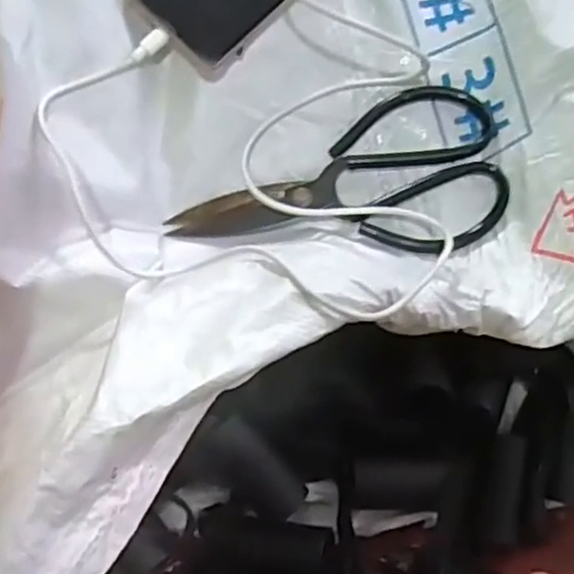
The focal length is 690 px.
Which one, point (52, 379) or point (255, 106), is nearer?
point (52, 379)

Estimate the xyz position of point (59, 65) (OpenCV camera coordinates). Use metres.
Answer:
(-0.129, -0.126, 0.388)

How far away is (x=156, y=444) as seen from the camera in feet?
1.084

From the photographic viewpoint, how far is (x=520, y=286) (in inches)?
15.62

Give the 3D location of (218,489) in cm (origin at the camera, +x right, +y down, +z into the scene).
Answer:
(-3.9, 11.4, 38.6)

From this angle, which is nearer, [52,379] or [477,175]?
[52,379]

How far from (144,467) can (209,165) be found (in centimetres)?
19.7

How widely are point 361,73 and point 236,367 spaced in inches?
8.66

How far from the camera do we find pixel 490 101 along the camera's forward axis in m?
0.424

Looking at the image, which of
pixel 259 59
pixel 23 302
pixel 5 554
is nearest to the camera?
pixel 5 554

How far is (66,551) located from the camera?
1.001 ft

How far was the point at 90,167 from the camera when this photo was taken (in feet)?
1.306

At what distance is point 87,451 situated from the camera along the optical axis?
0.958 feet

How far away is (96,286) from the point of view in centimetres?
37.6

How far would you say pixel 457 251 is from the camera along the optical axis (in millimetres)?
415

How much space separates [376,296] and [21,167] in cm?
20.3

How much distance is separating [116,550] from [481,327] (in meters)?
0.219

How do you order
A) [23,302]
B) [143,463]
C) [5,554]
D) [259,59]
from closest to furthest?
[5,554]
[143,463]
[23,302]
[259,59]

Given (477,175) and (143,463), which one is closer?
(143,463)

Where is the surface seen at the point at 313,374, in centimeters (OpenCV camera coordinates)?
(1.5, 5.0, 39.3)

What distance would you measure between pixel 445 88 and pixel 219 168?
5.86 inches

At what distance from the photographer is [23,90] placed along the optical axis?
1.228 ft

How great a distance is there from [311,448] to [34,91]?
0.252 m
